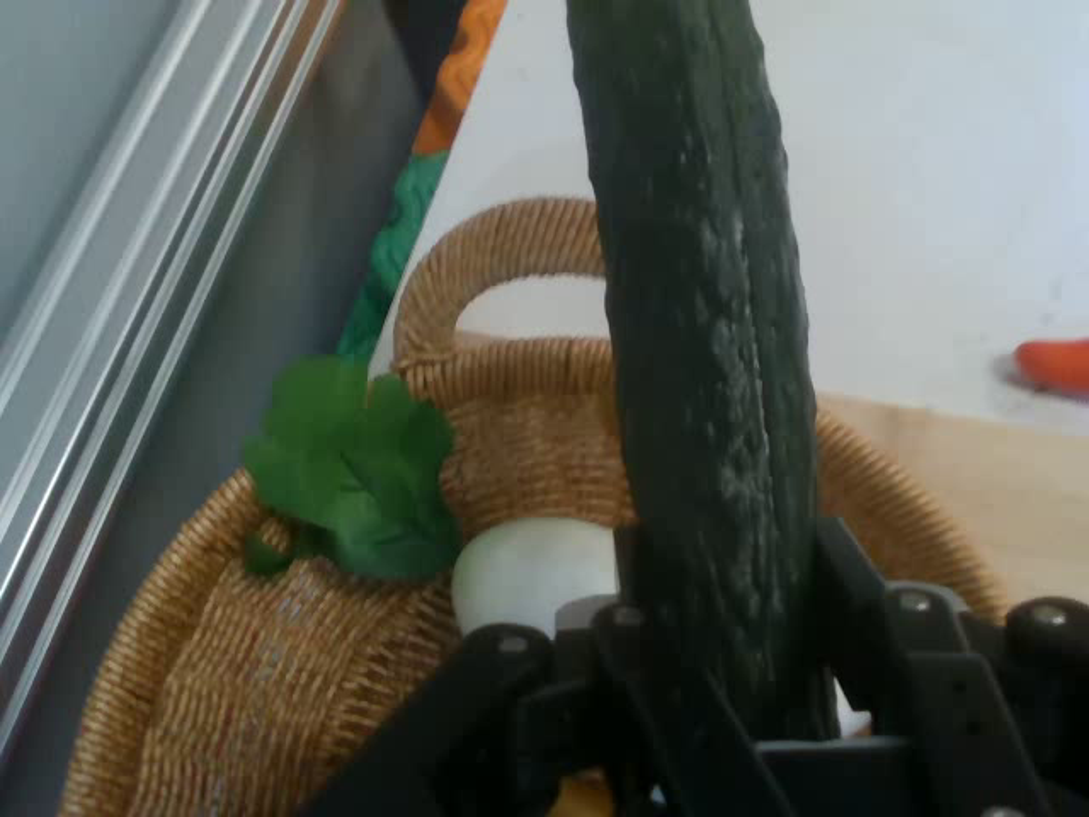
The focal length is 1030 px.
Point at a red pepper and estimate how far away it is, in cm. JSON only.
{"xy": [1057, 365], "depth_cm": 38.4}
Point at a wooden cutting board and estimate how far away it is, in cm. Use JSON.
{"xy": [1014, 484], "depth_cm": 35.7}
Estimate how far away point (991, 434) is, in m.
0.36
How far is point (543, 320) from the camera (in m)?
0.43
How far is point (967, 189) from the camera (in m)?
0.42
